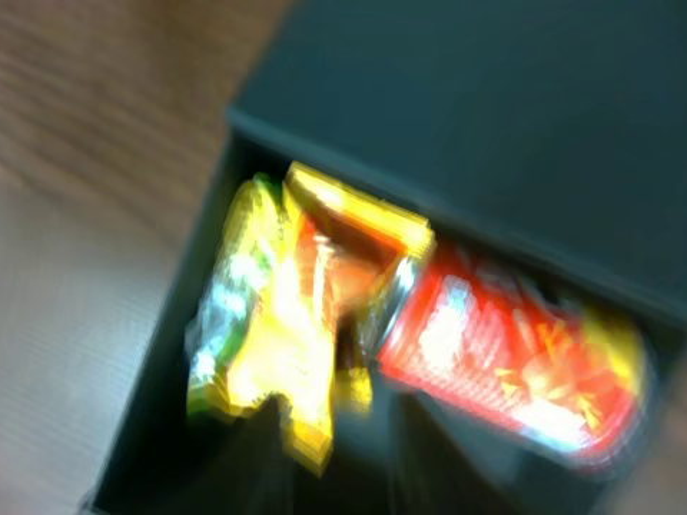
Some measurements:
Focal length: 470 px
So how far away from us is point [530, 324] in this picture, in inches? about 7.4 inches
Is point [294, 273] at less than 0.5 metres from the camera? yes
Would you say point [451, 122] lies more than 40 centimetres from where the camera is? no
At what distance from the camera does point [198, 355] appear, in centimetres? about 21.3 centimetres
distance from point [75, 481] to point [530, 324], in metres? about 0.287 metres
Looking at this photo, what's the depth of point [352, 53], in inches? about 7.4 inches
